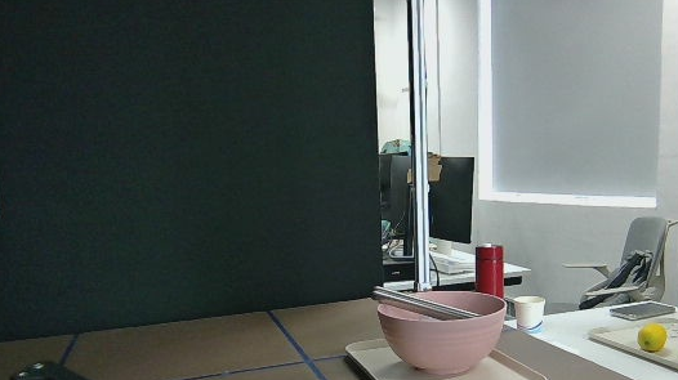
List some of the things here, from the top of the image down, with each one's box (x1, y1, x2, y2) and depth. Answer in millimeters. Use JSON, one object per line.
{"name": "black computer monitor", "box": [428, 157, 474, 243], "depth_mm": 2254}
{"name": "gray office chair", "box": [563, 216, 677, 309], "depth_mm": 2578}
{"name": "red thermos", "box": [476, 243, 504, 299], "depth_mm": 1337}
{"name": "pink bowl", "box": [378, 291, 505, 375], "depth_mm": 839}
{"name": "white paper cup", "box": [513, 296, 545, 331], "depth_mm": 1391}
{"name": "smartphone", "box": [610, 301, 675, 321], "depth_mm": 1586}
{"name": "yellow lemon", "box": [637, 323, 668, 352], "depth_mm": 1245}

